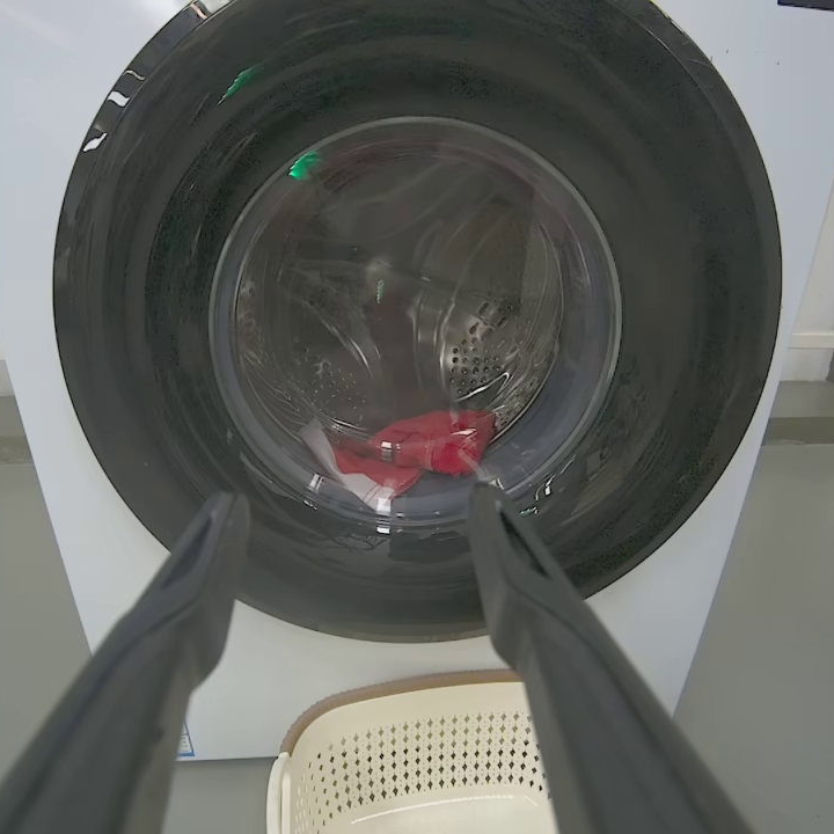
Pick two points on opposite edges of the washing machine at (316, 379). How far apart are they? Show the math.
Actual size ≈ 50.7 cm
Endpoints: (12, 379), (776, 379)
Size in pixels = 776 - 12 = 764 px
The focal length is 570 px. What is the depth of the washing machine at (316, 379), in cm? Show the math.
Distance = focal length · actual size / size in pixels = 570 · 50.7 / 764 = 37.8 cm
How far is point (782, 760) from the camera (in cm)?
57.8
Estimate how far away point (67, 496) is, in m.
0.43
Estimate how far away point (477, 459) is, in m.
0.49
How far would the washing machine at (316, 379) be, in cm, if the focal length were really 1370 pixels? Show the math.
Distance = focal length · actual size / size in pixels = 1370 · 50.7 / 764 = 90.9 cm
